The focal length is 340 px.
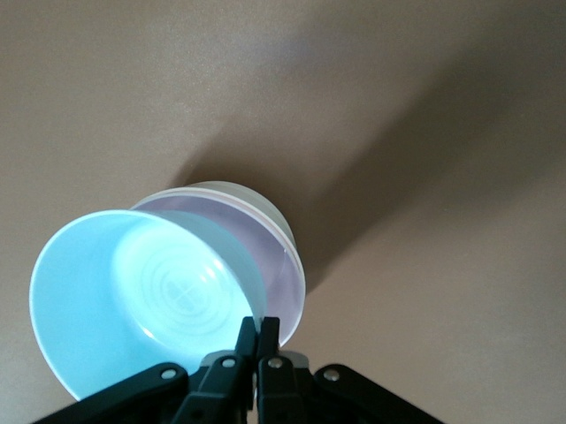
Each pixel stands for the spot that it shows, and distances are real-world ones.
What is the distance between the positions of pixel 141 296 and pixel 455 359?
0.233 meters

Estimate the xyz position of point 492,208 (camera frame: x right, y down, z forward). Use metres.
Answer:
(0.130, -0.003, 0.214)

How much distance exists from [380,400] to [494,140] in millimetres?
166

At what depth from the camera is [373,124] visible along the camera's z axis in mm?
201

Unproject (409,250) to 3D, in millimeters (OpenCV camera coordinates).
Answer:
(84, 25, 231)

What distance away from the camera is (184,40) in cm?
19.4

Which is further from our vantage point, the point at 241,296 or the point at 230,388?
the point at 241,296

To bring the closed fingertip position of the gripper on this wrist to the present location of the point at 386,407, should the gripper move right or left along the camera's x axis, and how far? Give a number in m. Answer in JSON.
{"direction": "right", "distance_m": 0.039}

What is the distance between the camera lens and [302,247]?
0.771ft

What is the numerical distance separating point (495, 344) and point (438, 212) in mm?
122

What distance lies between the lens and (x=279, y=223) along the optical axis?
0.208 m

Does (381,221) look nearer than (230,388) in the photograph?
No

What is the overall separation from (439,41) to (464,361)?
229 millimetres

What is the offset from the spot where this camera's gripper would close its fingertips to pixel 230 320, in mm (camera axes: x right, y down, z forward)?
(-21, 2, 34)

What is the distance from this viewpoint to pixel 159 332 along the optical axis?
0.201m

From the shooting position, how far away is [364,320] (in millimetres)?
254

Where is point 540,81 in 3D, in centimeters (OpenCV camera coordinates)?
(13.7, -7.1, 18.2)

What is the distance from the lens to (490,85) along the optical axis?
185 mm

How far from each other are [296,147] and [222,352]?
0.130m

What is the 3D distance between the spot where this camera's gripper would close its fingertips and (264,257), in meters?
0.060

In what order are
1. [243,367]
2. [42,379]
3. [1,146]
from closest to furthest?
[243,367]
[1,146]
[42,379]

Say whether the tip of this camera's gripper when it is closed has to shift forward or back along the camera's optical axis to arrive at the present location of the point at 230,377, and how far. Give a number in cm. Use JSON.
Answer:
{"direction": "back", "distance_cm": 5.5}

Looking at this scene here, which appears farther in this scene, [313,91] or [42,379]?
[42,379]

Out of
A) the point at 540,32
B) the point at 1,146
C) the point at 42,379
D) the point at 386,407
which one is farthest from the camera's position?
the point at 42,379

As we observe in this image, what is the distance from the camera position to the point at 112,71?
203 millimetres

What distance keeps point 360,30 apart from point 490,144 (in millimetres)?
99

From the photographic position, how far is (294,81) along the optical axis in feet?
0.647
